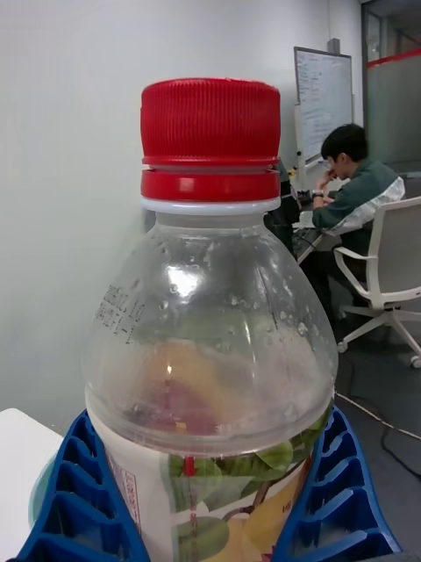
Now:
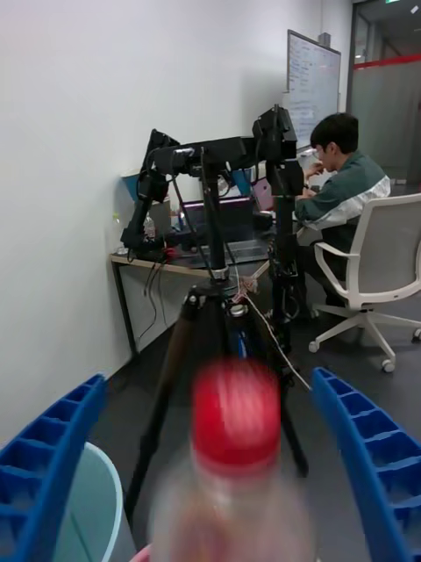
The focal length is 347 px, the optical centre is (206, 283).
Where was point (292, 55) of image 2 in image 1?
[300, 69]
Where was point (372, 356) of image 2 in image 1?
[401, 354]
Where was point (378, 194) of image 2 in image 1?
[391, 197]
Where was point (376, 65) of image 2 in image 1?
[391, 60]
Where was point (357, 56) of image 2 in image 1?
[370, 54]
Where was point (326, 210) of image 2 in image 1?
[341, 217]
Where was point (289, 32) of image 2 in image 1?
[296, 48]
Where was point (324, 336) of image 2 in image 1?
[351, 336]
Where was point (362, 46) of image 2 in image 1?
[375, 42]
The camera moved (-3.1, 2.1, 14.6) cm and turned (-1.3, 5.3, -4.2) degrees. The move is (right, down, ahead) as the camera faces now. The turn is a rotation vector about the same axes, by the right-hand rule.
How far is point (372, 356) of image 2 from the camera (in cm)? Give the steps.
Match in image 1: (401, 354)
Lens distortion: small
Without the rotation = (401, 354) rotated by (1.3, -5.3, 4.2) degrees = (355, 355)
Shift in x = 355 − 372 = -17 px
Pixels from centre = 355 − 206 = 149 px
Depth = (focal length × move right − pixels from centre × move ahead) / shift = (347 × (-3.1) − 149 × 14.6) / (-17) = (-1075.7 − 2175.4) / (-17) = -3251.1 / (-17) = 191.2 cm
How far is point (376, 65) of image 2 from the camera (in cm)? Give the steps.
Match in image 1: (391, 60)
Lens distortion: too large to triangulate
Estimated depth ≈ 535.1 cm
